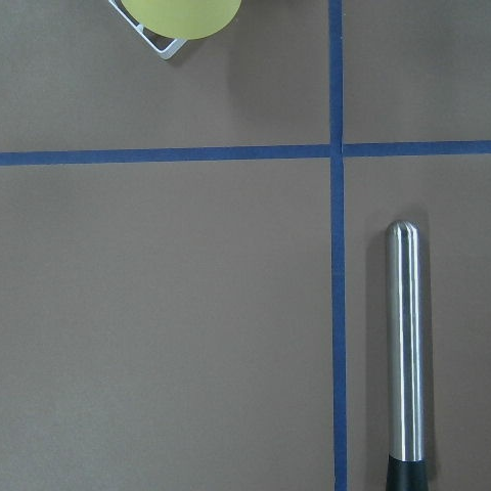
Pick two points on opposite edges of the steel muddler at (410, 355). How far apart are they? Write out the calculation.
Actual size: about 2.6 cm
Edge pixels: (388, 355), (423, 355)
Size in the image = 423 - 388 = 35 px
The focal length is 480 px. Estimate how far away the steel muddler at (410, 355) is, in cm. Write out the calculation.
Depth = focal length * actual size / size in the image = 480 * 2.6 / 35 = 35.7 cm
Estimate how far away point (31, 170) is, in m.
0.37
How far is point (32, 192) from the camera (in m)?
0.37
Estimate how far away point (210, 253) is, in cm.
36.8
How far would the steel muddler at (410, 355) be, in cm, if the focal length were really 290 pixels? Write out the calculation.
Depth = focal length * actual size / size in the image = 290 * 2.6 / 35 = 21.5 cm
